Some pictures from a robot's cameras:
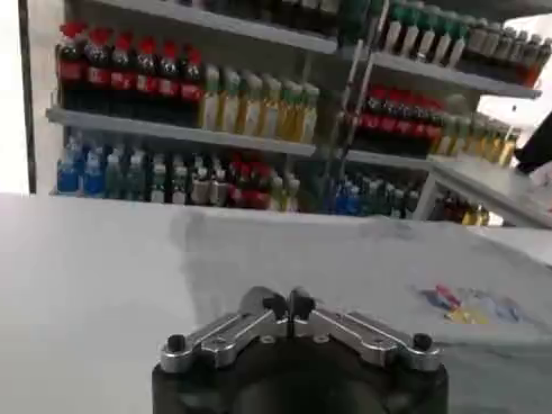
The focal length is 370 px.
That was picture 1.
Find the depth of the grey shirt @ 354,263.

about 483 mm

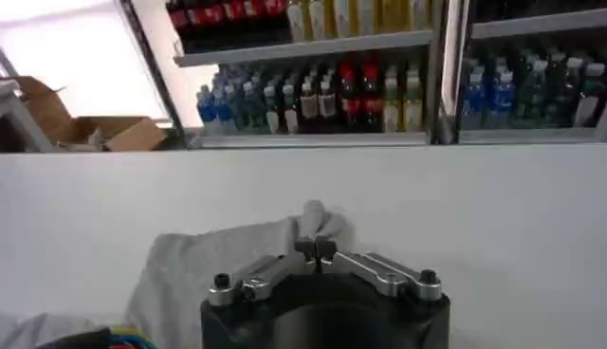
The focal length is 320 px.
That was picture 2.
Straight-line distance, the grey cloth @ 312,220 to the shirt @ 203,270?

about 88 mm

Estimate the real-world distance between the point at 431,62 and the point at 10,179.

about 960 mm

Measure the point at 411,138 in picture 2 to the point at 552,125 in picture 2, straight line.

about 424 mm

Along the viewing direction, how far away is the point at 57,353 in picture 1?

about 264 mm

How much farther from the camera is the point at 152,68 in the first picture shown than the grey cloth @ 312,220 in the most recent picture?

903 mm

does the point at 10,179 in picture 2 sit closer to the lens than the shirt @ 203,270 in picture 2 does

no

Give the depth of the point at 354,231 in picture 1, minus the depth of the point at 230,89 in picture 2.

-592 mm

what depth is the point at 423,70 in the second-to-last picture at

about 1412 mm

